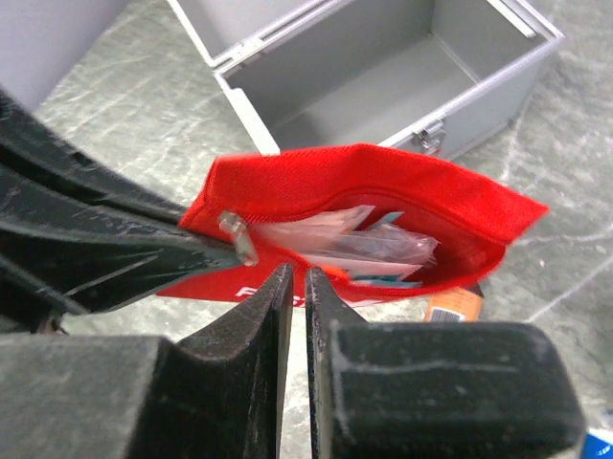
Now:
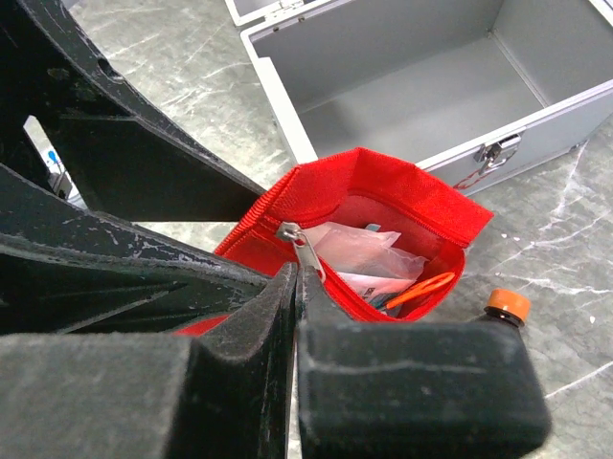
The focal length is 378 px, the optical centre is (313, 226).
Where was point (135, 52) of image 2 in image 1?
[132, 96]
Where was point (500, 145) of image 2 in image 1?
[427, 131]
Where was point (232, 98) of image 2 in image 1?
[219, 123]
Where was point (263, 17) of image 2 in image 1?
[231, 58]
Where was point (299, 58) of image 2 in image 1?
[267, 84]
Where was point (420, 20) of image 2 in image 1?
[363, 35]
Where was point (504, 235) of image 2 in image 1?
hidden
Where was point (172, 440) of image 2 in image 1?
on the gripper
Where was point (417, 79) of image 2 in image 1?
[372, 83]
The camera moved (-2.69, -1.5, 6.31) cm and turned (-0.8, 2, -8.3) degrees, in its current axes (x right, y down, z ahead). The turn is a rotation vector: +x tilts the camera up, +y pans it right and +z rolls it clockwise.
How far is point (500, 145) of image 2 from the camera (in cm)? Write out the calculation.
In image 1: (427, 131)
Lens distortion: small
Without the rotation = (427, 131) rotated by (0.8, -2, 8.3) degrees = (426, 143)
Disparity in x = 426 - 500 = -74 px
Pixels from centre = 426 - 313 = 113 px
Depth = (focal length * move right - pixels from centre * move ahead) / disparity = (378 * (-2.69) - 113 * 6.31) / (-74) = (-1016.82 - 713.03) / (-74) = -1729.85 / (-74) = 23.4 cm
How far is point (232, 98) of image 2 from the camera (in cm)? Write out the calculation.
In image 1: (219, 123)
Lens distortion: small
Without the rotation = (219, 123) rotated by (0.8, -2, 8.3) degrees = (221, 103)
Disparity in x = 221 - 232 = -11 px
Pixels from centre = 221 - 313 = -92 px
Depth = (focal length * move right - pixels from centre * move ahead) / disparity = (378 * (-2.69) - (-92) * 6.31) / (-11) = (-1016.82 - (-580.52)) / (-11) = -436.3 / (-11) = 39.7 cm
